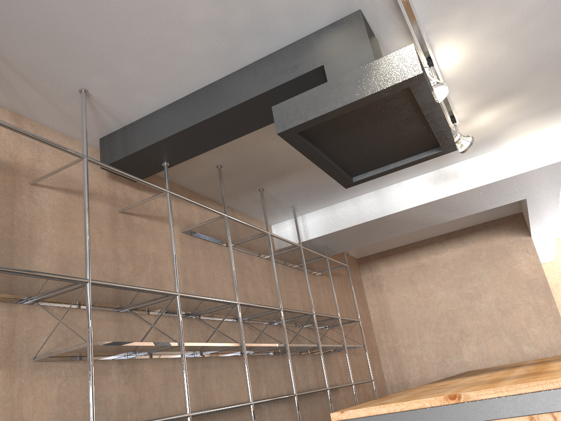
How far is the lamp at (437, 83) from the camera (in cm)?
249.6
